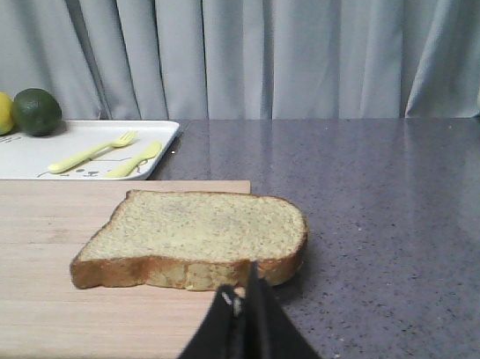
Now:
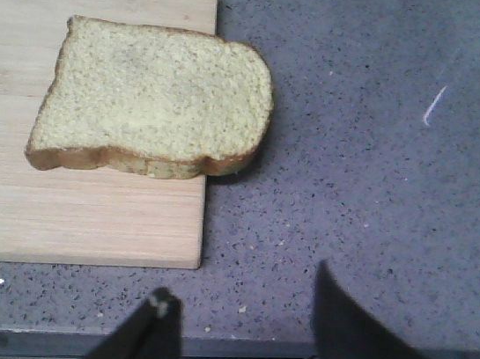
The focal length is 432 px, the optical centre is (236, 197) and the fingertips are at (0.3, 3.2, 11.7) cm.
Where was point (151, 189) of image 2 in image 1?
[189, 299]
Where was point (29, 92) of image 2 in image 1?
[82, 241]
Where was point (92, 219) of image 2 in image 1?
[125, 324]
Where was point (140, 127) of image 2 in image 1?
[181, 244]
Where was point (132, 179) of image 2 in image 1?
[171, 292]
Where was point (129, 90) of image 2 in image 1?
[173, 224]
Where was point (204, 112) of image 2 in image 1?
[242, 233]
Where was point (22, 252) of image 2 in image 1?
[43, 355]
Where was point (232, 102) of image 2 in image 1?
[268, 228]
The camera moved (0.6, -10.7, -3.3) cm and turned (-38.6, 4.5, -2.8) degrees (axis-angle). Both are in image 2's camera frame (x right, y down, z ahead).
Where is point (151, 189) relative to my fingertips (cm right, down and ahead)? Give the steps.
Match in image 1: (189, 299)
Lens distortion: small
Corrected for the turn = (189, 299) rotated by (38.6, -4.5, 2.8) degrees = (150, -12)
Disparity in y = -12 - 189 = -201 px
Pixels from centre = -12 - 197 = -209 px
Depth = (focal length * move down - pixels from centre * move ahead) / disparity = (432 * (-10.7) - (-209) * (-3.3)) / (-201) = (-4622.4 - 689.7) / (-201) = -5312.1 / (-201) = 26.4 cm
Right of the camera = (x - centre x) * depth / focal length = (151 - 236) * 26.4 / 432 = -5.2 cm
Down from the camera = (y - centre y) * depth / focal length = (189 - 197) * 26.4 / 432 = -0.5 cm
Offset = (right, down, depth) - fingertips = (-5.2, -0.5, 26.4) - (0.3, 3.2, 11.7) = (-5.5, -3.7, 14.7) cm
Between the fingers? no
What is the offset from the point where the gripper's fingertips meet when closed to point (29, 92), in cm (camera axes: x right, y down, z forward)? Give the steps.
Match in image 1: (82, 241)
Lens distortion: small
Corrected for the turn = (82, 241) rotated by (38.6, -4.5, 2.8) degrees = (13, -97)
Disparity in y = -97 - 92 = -189 px
Pixels from centre = -97 - 197 = -294 px
Depth = (focal length * move down - pixels from centre * move ahead) / disparity = (432 * (-10.7) - (-294) * (-3.3)) / (-189) = (-4622.4 - 970.2) / (-189) = -5592.6 / (-189) = 29.6 cm
Right of the camera ~ -14.0 cm
Down from the camera ~ -7.1 cm
Offset = (right, down, depth) - fingertips = (-14.0, -7.1, 29.6) - (0.3, 3.2, 11.7) = (-14.3, -10.3, 17.9) cm
Between the fingers? no
